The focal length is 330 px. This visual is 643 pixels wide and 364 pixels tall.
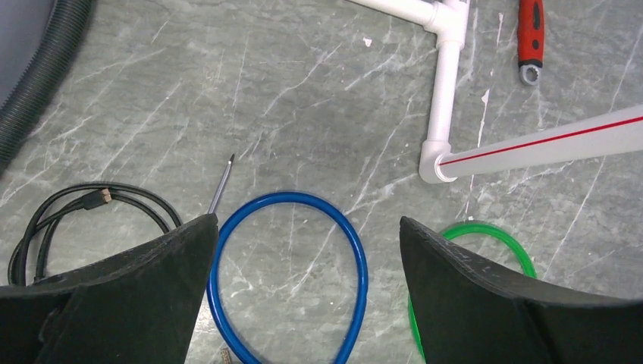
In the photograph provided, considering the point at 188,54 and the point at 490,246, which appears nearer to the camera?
the point at 188,54

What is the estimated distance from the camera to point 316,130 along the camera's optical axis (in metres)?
0.382

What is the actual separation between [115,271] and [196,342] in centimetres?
30.6

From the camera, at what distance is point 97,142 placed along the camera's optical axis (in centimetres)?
33.0

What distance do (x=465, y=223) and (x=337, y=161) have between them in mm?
188

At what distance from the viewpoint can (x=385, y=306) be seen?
1.278 ft

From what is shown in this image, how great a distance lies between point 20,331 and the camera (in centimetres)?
5.4

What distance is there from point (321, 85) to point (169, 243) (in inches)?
12.45

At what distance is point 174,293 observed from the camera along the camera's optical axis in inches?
4.17

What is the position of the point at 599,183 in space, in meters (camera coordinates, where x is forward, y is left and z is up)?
(0.475, -0.409, 0.000)

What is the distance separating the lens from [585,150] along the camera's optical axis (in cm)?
20.6

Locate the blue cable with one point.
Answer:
(359, 258)

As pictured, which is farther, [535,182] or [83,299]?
[535,182]

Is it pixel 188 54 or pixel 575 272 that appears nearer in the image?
pixel 188 54

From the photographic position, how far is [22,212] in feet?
1.023

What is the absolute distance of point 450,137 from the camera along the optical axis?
1.383ft

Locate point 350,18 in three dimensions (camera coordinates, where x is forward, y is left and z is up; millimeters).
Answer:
(399, -37, 203)

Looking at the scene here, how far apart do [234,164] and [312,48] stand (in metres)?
0.164
